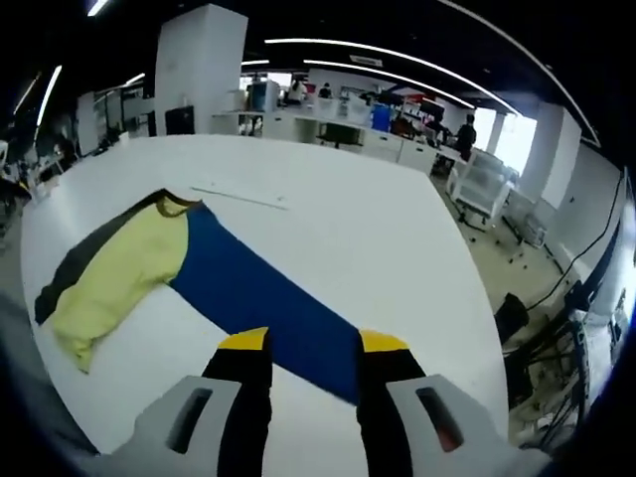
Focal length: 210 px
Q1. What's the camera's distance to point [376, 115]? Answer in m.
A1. 1.954 metres

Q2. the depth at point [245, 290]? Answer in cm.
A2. 27.4 centimetres

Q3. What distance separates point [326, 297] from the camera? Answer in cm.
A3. 28.8 centimetres

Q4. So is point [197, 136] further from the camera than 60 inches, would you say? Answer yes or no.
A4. No

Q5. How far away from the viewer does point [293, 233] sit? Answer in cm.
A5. 39.5 centimetres

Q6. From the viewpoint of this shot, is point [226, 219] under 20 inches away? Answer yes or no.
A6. Yes

